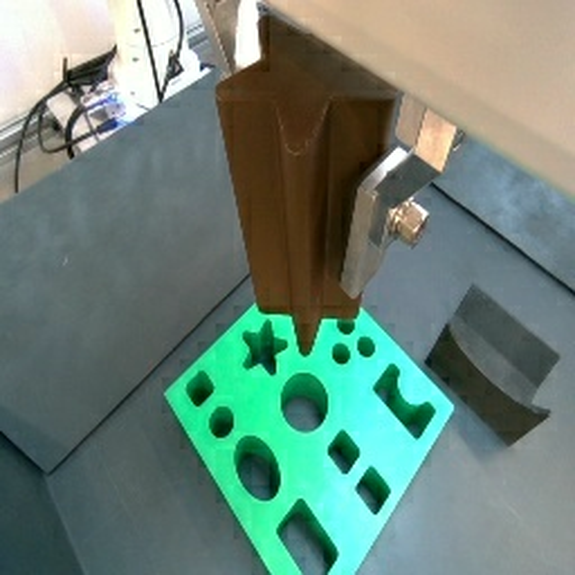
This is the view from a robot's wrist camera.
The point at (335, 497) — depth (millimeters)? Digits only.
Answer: 343
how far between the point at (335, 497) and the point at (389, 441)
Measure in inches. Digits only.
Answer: 2.9
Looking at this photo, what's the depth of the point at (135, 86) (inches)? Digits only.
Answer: 22.7
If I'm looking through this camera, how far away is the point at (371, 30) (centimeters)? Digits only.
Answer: 6.7
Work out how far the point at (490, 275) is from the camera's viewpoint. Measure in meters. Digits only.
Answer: 0.531
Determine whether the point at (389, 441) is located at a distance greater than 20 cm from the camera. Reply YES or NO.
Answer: YES.
